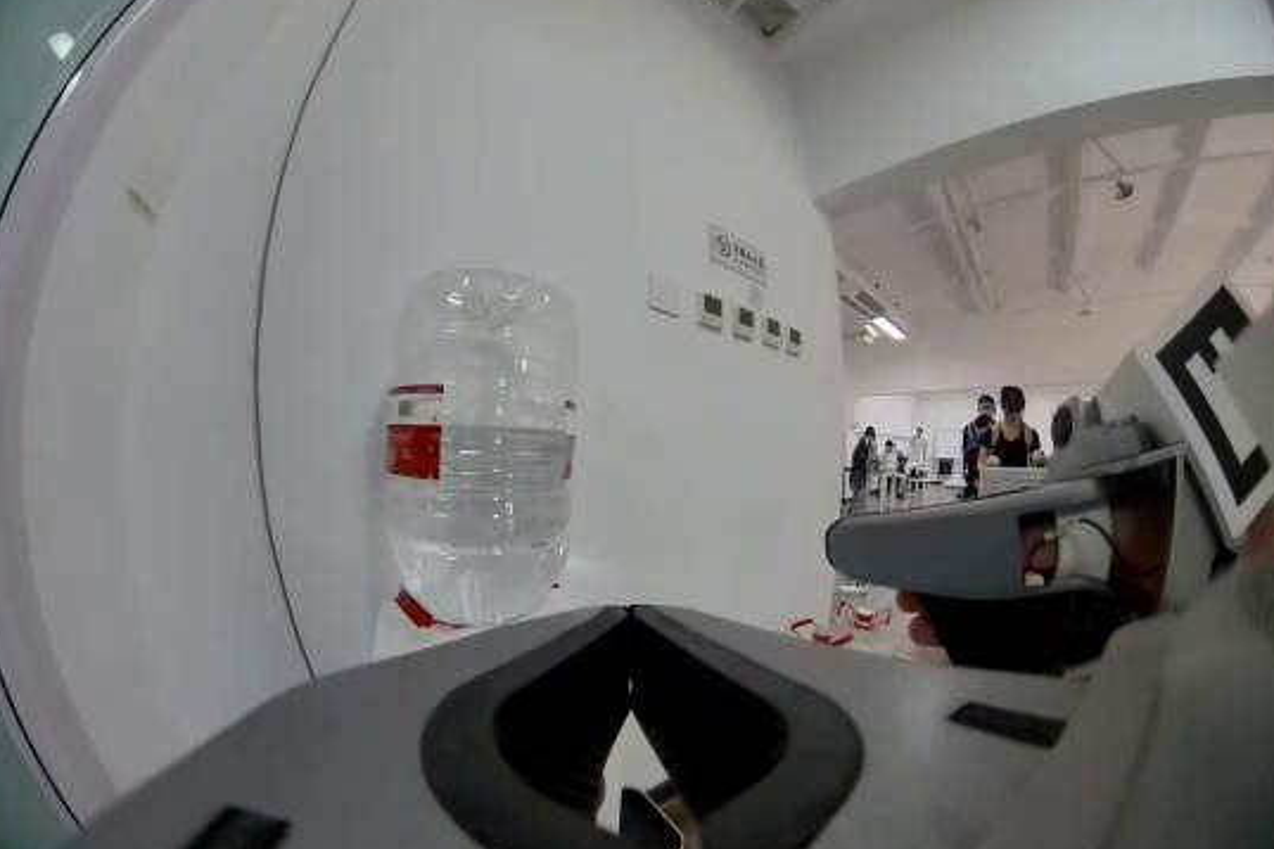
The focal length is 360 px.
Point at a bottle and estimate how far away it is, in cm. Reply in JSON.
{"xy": [482, 444], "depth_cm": 37.2}
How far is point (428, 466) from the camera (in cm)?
35.3
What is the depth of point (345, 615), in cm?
43.7
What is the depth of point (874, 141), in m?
1.103
